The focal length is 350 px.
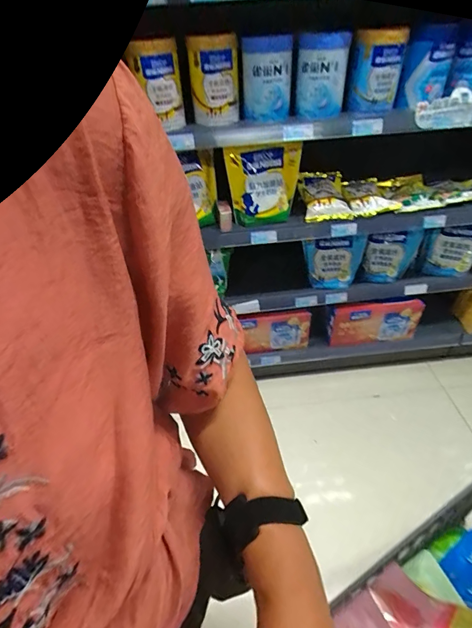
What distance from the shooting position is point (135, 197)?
0.180 metres

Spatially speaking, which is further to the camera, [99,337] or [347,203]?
[347,203]

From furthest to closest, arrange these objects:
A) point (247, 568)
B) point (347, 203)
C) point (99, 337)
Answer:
point (347, 203), point (247, 568), point (99, 337)

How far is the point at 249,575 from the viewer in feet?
0.909

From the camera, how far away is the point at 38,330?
0.159 metres

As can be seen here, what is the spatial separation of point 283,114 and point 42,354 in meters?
1.063

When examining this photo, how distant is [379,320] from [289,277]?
409 mm

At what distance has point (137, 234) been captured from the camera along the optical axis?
0.189 m

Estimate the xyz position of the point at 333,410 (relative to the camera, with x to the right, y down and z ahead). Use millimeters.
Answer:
(431, 429, 1572)

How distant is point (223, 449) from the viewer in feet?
1.103

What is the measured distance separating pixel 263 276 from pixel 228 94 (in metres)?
0.652

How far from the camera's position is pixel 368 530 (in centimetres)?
138.5

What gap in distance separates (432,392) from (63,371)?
1.677 m

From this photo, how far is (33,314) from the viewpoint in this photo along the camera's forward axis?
157mm

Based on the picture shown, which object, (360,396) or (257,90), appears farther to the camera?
(360,396)

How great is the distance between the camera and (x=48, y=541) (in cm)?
18.3

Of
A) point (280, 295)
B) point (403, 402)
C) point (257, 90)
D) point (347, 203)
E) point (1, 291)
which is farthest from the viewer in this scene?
point (403, 402)

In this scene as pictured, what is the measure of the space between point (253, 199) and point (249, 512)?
1005mm

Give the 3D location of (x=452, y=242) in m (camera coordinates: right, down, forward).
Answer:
(0.794, -0.261, 1.303)

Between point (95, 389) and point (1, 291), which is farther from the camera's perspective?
point (95, 389)

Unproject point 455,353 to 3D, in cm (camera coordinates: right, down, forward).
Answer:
(96.8, 17.5, 156.7)

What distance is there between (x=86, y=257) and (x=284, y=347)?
1.390 metres

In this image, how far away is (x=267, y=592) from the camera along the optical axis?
267 mm
